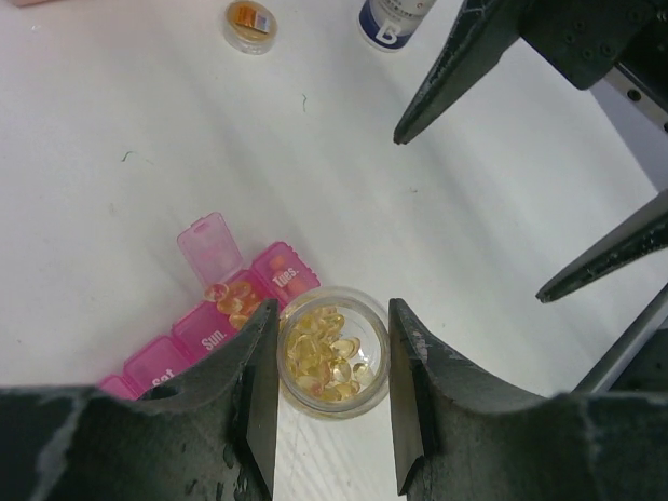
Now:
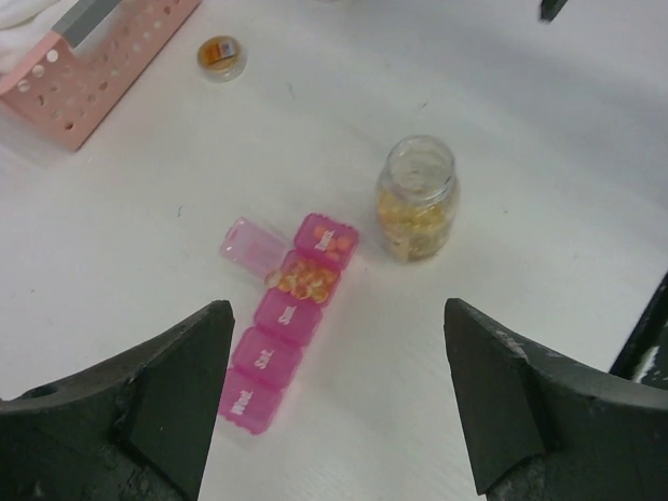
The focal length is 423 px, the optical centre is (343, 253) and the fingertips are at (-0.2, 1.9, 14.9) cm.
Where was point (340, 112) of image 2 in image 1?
[343, 156]
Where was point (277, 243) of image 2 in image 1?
[237, 256]
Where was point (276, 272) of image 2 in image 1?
[223, 288]
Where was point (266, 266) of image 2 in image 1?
[213, 275]
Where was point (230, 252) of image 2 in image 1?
[188, 243]
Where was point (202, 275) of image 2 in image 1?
[121, 243]
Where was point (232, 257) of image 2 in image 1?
[187, 250]
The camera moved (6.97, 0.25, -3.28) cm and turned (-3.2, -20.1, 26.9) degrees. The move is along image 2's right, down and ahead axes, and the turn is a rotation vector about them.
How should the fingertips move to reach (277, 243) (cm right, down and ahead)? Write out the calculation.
In image 1: (237, 256)
Lens distortion: small
Without the rotation = (237, 256) rotated by (3.2, 20.1, -26.9) degrees = (389, 246)
Parallax in x = 389 - 277 = 112 px
Pixels from centre = 389 - 343 = 46 px
Depth = (focal length * move right - pixels from centre * move ahead) / parallax = (423 * 6.97 - 46 * (-3.28)) / 112 = (2948.31 - (-150.88)) / 112 = 3099.19 / 112 = 27.7 cm
Right of the camera = (x - centre x) * depth / focal length = (277 - 343) * 27.7 / 423 = -4.3 cm
Down from the camera = (y - centre y) * depth / focal length = (243 - 253) * 27.7 / 423 = -0.7 cm
From the fingertips = (right, down, depth) - fingertips = (-4.3, -0.7, 27.7) - (-0.2, 1.9, 14.9) = (-4.1, -2.6, 12.8) cm
Between the fingers? no
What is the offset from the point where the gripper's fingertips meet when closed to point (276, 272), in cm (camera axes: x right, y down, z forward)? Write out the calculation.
In image 1: (223, 288)
Lens distortion: small
Without the rotation = (223, 288) rotated by (3.2, 20.1, -26.9) degrees = (392, 279)
Parallax in x = 392 - 276 = 116 px
Pixels from centre = 392 - 343 = 49 px
Depth = (focal length * move right - pixels from centre * move ahead) / parallax = (423 * 6.97 - 49 * (-3.28)) / 116 = (2948.31 - (-160.72)) / 116 = 3109.03 / 116 = 26.8 cm
Right of the camera = (x - centre x) * depth / focal length = (276 - 343) * 26.8 / 423 = -4.2 cm
Down from the camera = (y - centre y) * depth / focal length = (272 - 253) * 26.8 / 423 = 1.2 cm
From the fingertips = (right, down, depth) - fingertips = (-4.2, 1.2, 26.8) - (-0.2, 1.9, 14.9) = (-4.0, -0.7, 11.9) cm
Between the fingers? no
